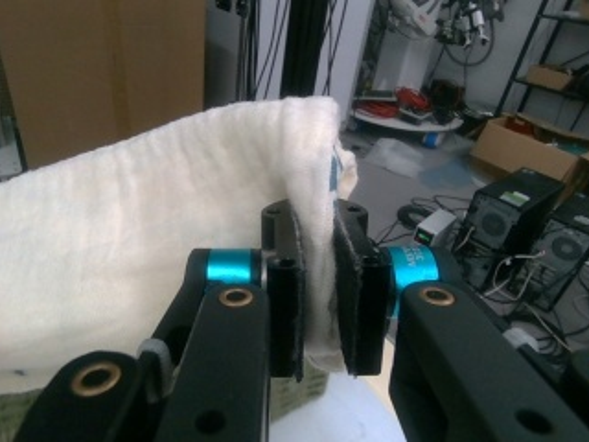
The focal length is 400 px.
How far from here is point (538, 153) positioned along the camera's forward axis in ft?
7.10

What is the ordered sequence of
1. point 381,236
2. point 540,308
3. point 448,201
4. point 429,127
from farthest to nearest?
point 429,127 > point 448,201 > point 381,236 > point 540,308

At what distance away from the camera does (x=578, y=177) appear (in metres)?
2.17

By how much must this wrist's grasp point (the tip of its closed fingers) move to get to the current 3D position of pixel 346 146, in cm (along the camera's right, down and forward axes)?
(32.6, -47.9, 244.4)

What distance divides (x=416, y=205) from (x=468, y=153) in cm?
96.6

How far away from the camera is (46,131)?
57.06 inches

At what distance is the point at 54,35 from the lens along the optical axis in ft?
4.27

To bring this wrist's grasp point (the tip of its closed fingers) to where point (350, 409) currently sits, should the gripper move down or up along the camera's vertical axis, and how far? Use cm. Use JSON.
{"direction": "down", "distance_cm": 15.7}

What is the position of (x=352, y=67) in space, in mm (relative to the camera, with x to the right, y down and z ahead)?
(313, -838, 2196)

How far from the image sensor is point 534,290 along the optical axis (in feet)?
4.77

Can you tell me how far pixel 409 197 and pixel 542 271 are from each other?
80.1 cm

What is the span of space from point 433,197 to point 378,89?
3.567 feet

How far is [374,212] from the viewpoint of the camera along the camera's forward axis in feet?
6.49

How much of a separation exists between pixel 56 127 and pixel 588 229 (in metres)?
1.90

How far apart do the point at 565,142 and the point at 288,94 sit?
6.039 feet

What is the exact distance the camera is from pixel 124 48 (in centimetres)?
144.0

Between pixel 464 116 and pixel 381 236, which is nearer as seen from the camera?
pixel 381 236

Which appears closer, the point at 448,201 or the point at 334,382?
the point at 334,382

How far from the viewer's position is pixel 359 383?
37.1cm

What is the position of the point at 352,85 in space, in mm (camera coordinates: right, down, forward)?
(324, -764, 2276)

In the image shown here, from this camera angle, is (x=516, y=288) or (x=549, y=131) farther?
(x=549, y=131)

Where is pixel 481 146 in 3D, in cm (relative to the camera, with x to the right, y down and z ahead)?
(108.8, -43.7, 239.8)

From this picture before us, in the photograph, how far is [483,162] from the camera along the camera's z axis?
260.7 centimetres

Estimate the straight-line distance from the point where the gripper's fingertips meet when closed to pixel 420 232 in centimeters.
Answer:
152.9

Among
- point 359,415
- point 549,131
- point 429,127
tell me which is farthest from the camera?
point 429,127

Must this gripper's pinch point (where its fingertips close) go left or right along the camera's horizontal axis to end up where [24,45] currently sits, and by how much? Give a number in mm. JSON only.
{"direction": "left", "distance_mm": 905}

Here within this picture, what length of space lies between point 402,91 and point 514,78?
2.213 feet
